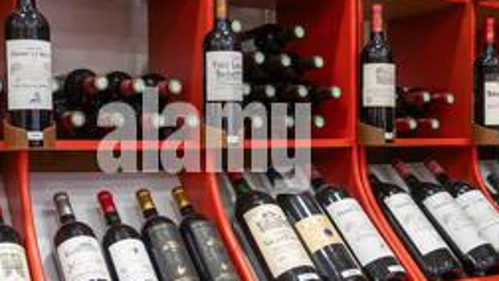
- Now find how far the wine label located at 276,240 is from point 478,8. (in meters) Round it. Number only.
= 0.9
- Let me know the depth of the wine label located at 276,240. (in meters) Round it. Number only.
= 1.7
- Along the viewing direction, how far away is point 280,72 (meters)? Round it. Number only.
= 2.0
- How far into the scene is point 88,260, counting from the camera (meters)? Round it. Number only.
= 1.6
